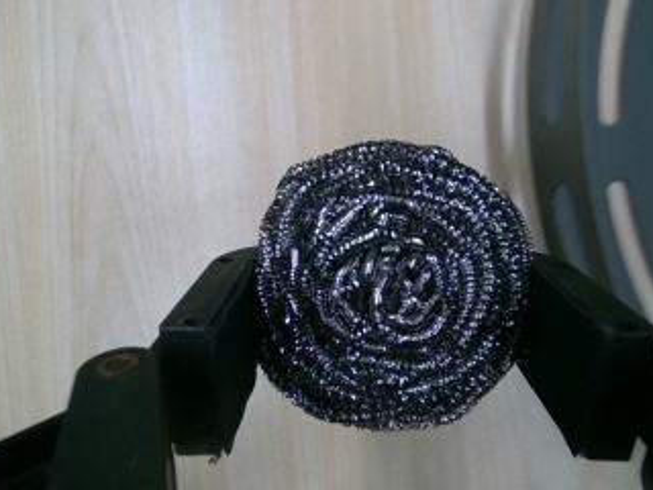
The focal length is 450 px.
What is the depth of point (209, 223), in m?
0.17
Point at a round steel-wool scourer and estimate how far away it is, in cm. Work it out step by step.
Location: (394, 243)
Edge pixels: (370, 427), (410, 146)
Span in the image = sqrt((410 - 370)**2 + (427 - 146)**2) = 284 px
Physical span ~ 4.7 cm
Depth = focal length * physical span / span in the image = 450 * 4.7 / 284 = 7.4 cm
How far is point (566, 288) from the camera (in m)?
0.07
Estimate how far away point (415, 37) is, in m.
0.17
